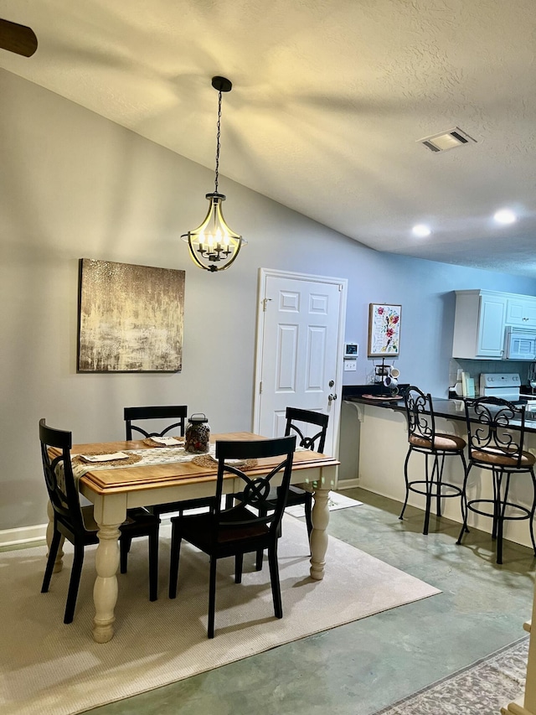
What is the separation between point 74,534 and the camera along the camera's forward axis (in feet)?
8.50

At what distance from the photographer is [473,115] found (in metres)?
2.71

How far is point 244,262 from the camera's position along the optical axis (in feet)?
14.7

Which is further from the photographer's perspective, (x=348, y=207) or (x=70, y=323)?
(x=348, y=207)

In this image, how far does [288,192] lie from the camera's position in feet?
14.3

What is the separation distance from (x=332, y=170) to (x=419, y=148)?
763 millimetres

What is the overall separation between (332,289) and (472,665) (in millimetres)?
3359

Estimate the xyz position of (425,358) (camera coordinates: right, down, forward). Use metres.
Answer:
(1.74, 0.01, 5.88)

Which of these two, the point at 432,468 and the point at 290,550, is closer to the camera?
the point at 290,550

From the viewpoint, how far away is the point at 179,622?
2662 millimetres

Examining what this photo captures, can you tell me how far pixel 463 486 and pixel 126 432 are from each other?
2.56m

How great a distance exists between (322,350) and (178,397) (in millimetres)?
1518

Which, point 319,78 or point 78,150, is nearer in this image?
point 319,78

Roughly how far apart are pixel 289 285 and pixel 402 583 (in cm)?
262

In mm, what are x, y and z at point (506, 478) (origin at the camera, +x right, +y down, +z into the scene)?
(1773, 898, 3939)

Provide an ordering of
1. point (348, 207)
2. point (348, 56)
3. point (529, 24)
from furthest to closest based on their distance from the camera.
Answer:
1. point (348, 207)
2. point (348, 56)
3. point (529, 24)

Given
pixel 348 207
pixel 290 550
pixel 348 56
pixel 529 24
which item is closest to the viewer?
pixel 529 24

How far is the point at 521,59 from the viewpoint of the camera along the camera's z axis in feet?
7.19

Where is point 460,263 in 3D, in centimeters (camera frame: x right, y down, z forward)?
(214, -105, 590)

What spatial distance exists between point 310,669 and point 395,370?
11.9 feet

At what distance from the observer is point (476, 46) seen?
218 centimetres

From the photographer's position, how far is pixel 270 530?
2.71m

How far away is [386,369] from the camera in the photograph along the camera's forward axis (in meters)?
5.52
